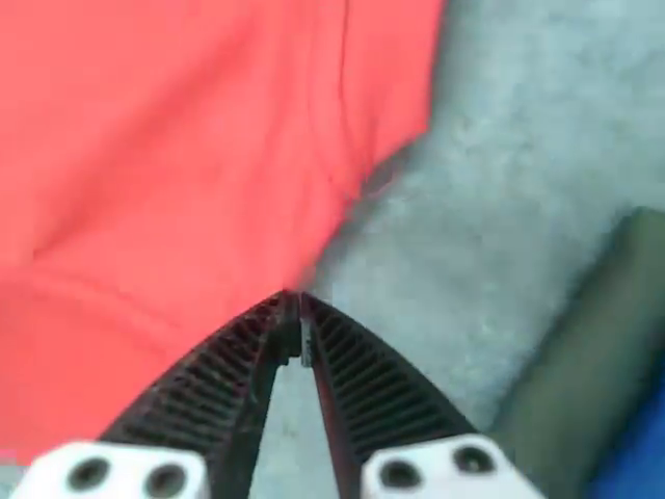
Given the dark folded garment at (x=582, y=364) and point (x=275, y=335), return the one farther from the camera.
the dark folded garment at (x=582, y=364)

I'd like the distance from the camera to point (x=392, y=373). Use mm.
100 mm

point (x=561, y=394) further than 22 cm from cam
no

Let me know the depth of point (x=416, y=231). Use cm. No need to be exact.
14 cm

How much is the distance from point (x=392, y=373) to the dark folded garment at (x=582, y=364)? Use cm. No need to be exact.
8 cm

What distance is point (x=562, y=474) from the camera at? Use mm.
160 mm

